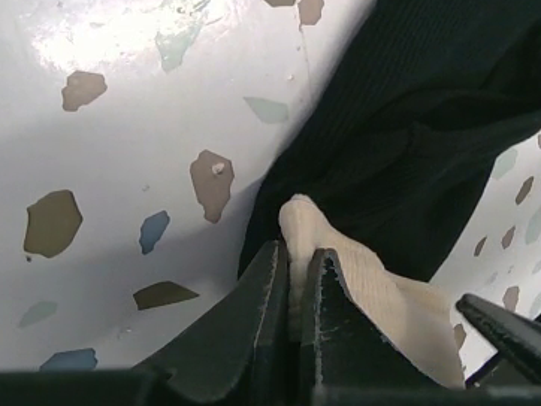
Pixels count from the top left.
Prompt: Which one are the fingertips closer to: the black fabric at (470, 51) or the white garment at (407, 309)?
Response: The white garment

